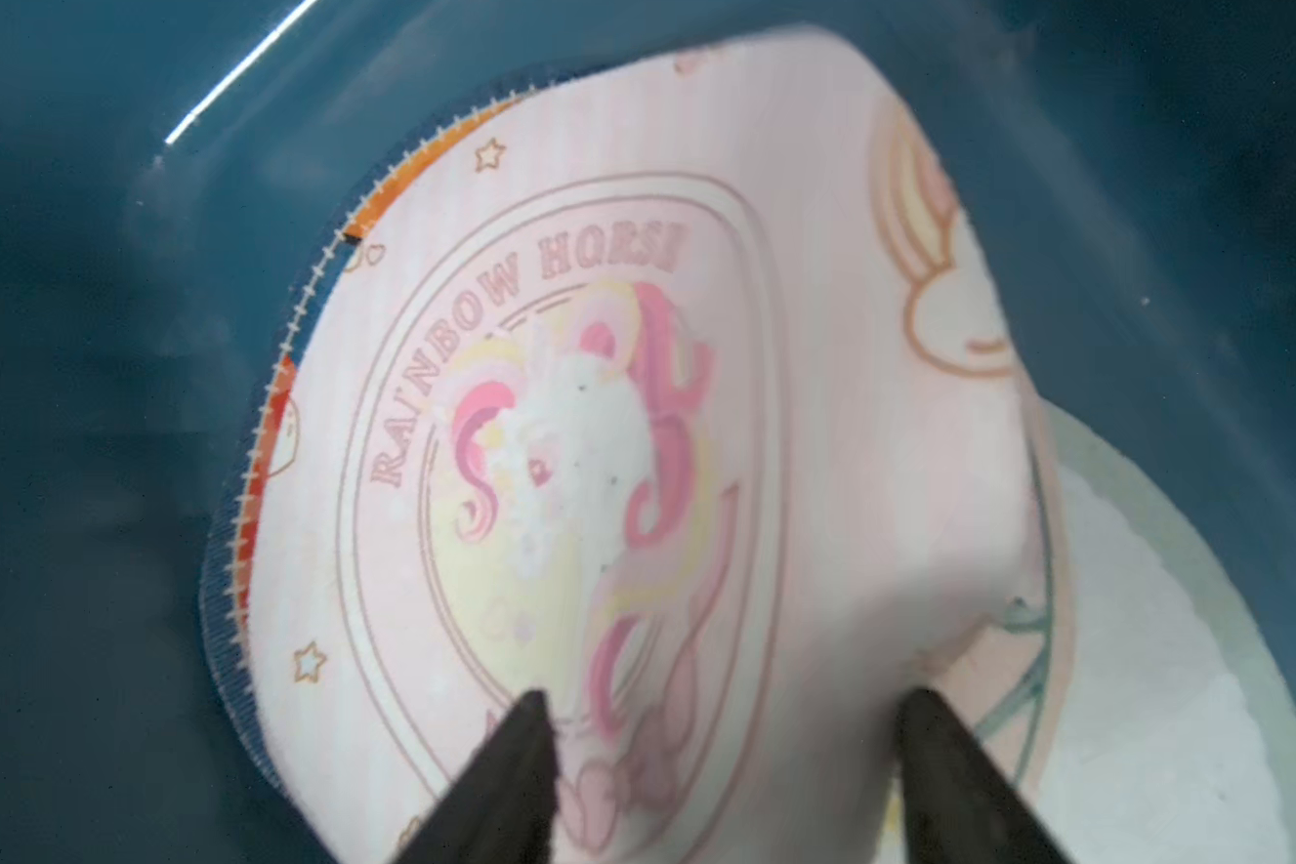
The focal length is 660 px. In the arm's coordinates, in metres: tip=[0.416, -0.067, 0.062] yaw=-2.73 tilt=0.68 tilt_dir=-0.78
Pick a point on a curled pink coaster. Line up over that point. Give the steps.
Curled pink coaster: pixel (645, 452)
Where the gripper would land: (743, 724)
Gap right in the image ≈ -0.023 m
Gap up in the image ≈ 0.038 m
Image right, in the arm's axes = (cos(yaw), sin(yaw)) = (cos(-2.73), sin(-2.73)) = (-0.916, -0.400)
Image up, in the arm's axes = (-sin(yaw), cos(yaw)) = (0.400, -0.916)
Move = gap right * image right + gap up * image up = -0.023 * (-0.916, -0.400) + 0.038 * (0.400, -0.916) = (0.036, -0.026) m
New position = tip + move = (0.416, -0.067) + (0.036, -0.026) = (0.452, -0.093) m
Length of the move = sqrt(0.036^2 + (-0.026)^2) = 0.044 m
Lined up before moving (within 0.02 m)? 0.044 >= 0.02, so no
